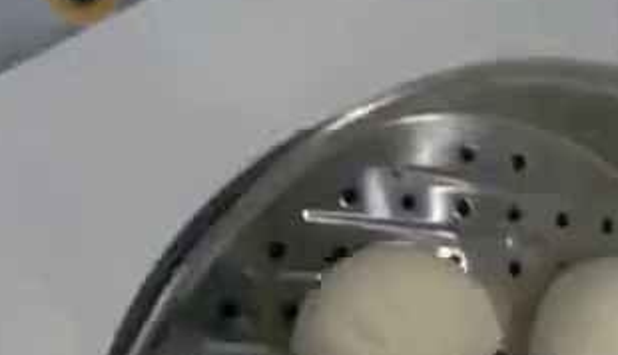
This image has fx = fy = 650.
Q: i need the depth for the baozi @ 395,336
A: 18.2cm
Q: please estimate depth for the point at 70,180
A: 37.3cm
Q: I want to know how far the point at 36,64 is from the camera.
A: 37.6cm
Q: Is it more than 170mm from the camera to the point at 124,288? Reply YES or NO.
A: YES
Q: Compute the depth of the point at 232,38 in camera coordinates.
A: 40.3cm
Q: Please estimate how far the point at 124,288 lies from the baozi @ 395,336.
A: 23.2cm
